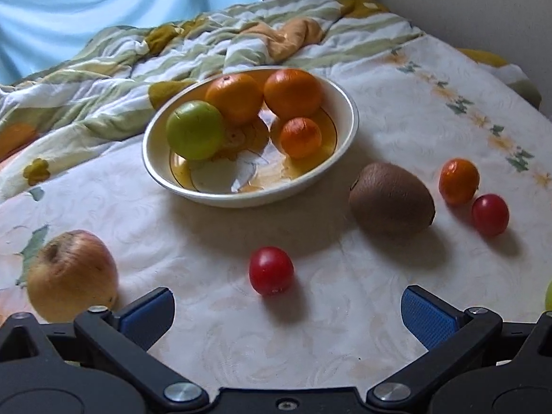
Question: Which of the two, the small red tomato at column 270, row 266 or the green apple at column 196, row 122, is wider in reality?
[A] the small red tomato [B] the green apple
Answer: B

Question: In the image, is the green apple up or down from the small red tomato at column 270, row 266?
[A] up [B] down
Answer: A

